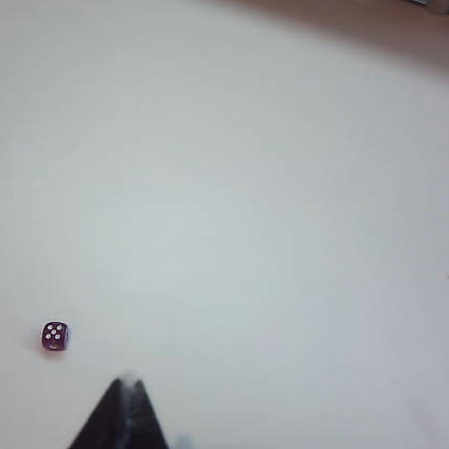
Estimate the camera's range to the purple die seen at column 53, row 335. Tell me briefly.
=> The camera is separated from the purple die seen at column 53, row 335 by 25.9 cm.
